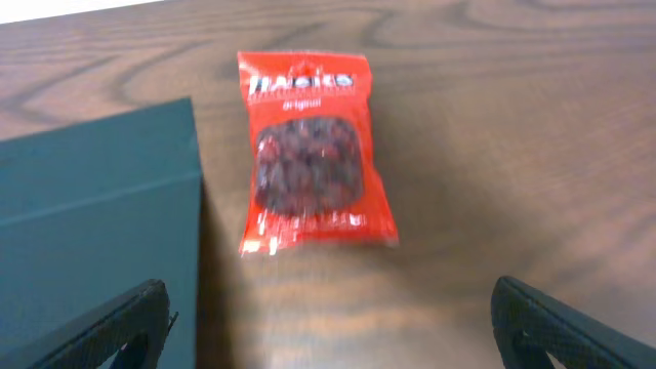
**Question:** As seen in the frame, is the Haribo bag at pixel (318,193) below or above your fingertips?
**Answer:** above

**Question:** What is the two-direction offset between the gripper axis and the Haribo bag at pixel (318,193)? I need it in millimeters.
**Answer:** 6mm left, 37mm down

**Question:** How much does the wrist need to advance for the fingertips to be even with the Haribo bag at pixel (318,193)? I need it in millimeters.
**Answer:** 147mm

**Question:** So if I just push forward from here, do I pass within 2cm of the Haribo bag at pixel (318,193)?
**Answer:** no

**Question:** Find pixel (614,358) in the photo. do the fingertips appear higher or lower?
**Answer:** higher

